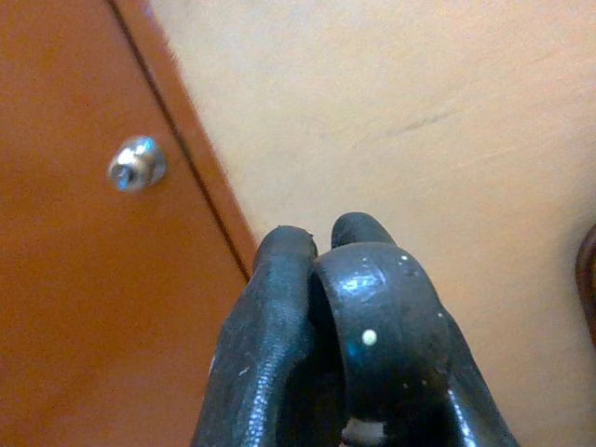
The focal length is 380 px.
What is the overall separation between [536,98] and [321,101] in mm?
248

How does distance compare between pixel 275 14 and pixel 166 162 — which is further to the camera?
pixel 166 162

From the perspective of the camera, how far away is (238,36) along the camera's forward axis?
41.9cm

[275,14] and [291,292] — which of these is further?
[275,14]

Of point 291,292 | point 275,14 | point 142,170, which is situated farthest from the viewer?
point 142,170

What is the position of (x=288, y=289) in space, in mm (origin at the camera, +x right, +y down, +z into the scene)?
(-2, 12, 64)

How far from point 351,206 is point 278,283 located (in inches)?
17.21

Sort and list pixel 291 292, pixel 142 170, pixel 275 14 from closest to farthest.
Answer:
pixel 291 292 → pixel 275 14 → pixel 142 170

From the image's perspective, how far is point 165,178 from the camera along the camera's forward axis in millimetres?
492

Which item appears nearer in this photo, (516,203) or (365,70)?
(365,70)

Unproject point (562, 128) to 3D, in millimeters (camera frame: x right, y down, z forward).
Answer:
(310, -106, 446)

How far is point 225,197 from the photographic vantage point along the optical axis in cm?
50.3

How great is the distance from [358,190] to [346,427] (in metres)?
0.434

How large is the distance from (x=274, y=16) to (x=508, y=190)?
1.165 ft

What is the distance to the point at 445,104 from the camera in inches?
17.24

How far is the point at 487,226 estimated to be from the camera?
498 mm

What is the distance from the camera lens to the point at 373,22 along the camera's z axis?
406 millimetres

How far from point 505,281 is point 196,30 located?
0.519 metres

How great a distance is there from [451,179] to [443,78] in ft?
0.403

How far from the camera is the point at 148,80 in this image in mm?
448

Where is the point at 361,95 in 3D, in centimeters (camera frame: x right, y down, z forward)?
(7.0, -14.2, 43.7)

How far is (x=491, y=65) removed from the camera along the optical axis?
0.420 m

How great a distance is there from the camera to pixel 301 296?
6.3cm
